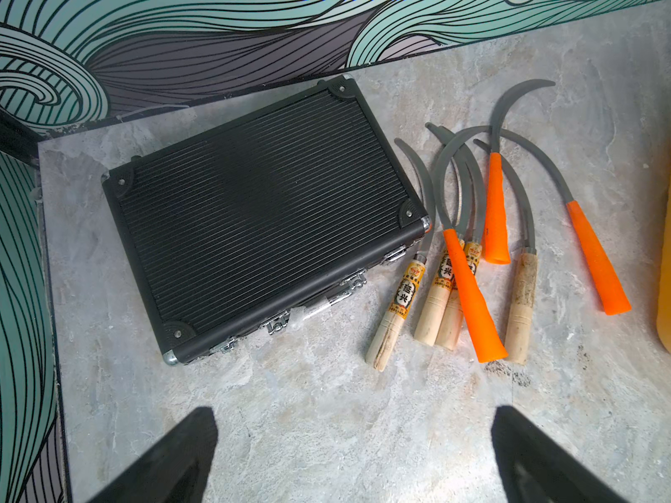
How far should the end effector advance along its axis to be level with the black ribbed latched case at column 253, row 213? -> 0.220 meters
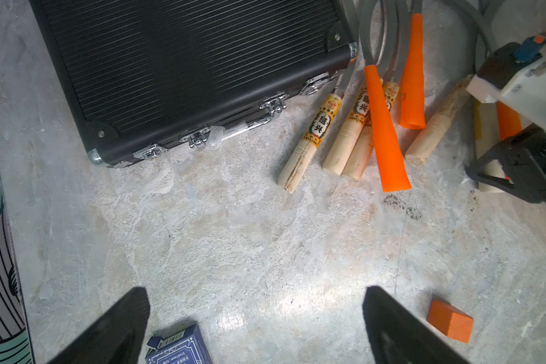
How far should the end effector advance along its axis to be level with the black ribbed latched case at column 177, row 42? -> 0.193 meters
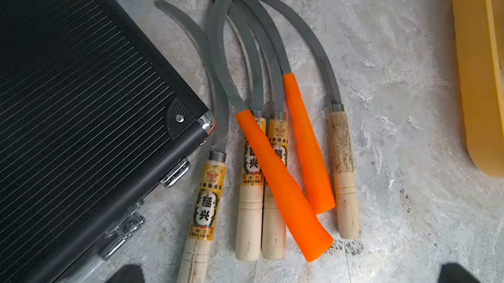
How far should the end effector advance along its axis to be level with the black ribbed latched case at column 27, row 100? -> 0.132 meters
